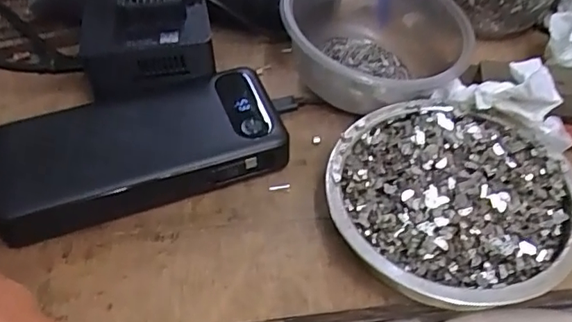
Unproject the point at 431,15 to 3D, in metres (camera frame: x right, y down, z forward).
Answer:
(0.103, -0.103, 0.387)

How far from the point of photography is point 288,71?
0.368 meters

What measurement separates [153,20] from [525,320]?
26.8 cm

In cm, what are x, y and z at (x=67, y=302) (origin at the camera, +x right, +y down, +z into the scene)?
(-10.4, 6.7, 25.8)

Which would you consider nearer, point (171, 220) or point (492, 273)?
point (492, 273)

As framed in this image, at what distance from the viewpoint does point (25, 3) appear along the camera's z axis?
0.401 m

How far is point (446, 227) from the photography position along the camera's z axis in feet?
0.854

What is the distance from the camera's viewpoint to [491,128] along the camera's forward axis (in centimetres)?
29.6

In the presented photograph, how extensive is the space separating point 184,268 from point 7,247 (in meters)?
0.093

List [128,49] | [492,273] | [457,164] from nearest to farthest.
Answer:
[492,273] < [457,164] < [128,49]

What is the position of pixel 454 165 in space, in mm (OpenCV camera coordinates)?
(86, 2, 280)

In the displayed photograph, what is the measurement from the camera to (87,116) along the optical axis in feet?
1.001

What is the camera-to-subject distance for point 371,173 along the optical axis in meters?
0.282

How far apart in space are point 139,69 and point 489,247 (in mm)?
219

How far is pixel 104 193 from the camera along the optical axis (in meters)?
0.279

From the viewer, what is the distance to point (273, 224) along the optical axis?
0.287 metres

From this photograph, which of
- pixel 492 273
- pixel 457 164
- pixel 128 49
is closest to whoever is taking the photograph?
pixel 492 273

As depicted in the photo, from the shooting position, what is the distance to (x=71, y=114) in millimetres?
306

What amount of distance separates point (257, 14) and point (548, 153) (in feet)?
0.677

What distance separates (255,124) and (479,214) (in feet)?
0.410

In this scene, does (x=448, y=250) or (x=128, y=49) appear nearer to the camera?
(x=448, y=250)

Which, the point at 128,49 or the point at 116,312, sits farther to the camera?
the point at 128,49

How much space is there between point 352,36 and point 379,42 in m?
0.019
